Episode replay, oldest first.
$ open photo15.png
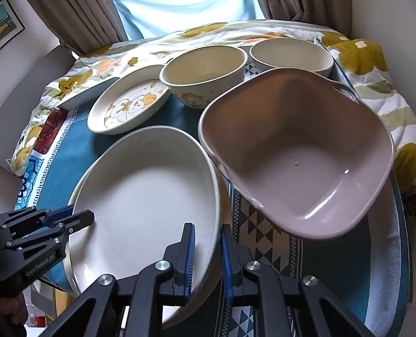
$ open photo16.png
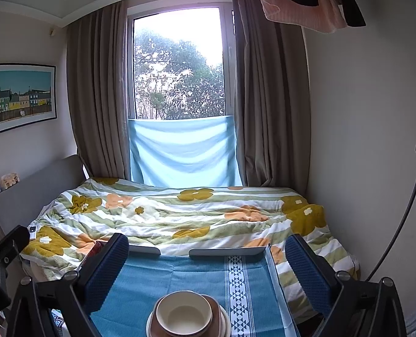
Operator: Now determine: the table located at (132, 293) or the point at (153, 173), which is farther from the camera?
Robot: The point at (153, 173).
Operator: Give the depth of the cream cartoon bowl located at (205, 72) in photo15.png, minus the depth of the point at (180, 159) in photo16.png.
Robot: -1.472 m.
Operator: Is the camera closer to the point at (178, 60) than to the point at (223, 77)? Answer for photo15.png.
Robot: No.
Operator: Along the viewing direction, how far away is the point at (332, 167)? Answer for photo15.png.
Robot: 0.161 m.
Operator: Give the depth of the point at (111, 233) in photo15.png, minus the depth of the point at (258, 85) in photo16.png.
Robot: -1.282 m.
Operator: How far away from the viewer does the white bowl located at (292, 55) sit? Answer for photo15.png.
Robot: 0.228 m.
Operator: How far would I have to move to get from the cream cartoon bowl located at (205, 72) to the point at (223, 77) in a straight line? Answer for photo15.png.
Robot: 0.090 m.
